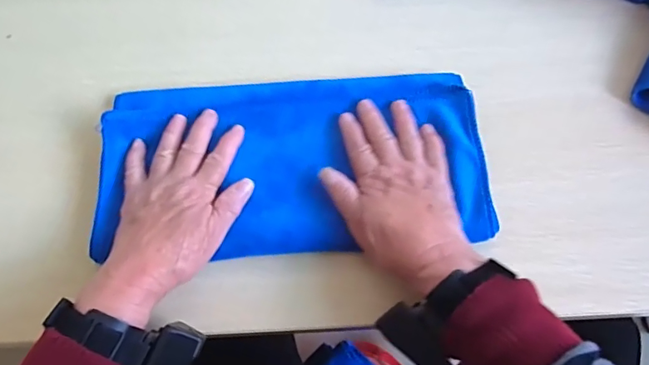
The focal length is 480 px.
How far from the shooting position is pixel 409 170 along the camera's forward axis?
0.395 meters

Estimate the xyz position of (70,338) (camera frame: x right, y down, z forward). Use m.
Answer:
(-0.167, 0.102, 0.314)

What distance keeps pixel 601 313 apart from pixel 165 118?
409 millimetres

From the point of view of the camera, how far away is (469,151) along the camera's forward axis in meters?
0.418

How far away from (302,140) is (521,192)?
0.201 meters

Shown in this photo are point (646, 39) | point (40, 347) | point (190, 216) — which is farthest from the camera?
point (646, 39)

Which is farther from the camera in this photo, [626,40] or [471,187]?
[626,40]

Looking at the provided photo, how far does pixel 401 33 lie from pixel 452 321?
311mm

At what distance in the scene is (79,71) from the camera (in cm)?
51.9

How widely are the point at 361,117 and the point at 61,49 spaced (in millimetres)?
341

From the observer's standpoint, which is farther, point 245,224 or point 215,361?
point 215,361

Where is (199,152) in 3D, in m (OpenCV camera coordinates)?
(-0.107, -0.025, 0.410)

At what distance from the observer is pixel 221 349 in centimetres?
53.6

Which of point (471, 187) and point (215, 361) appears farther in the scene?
point (215, 361)

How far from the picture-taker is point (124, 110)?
0.445m

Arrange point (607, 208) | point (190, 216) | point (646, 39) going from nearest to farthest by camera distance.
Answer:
point (190, 216) < point (607, 208) < point (646, 39)

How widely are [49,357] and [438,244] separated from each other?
0.886 feet

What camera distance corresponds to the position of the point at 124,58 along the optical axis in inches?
20.92

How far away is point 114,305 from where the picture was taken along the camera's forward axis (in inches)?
12.94

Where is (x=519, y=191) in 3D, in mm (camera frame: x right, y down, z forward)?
(173, 8, 426)

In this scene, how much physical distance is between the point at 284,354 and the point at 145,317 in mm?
268

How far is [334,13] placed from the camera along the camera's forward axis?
517 millimetres

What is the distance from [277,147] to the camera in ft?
1.421
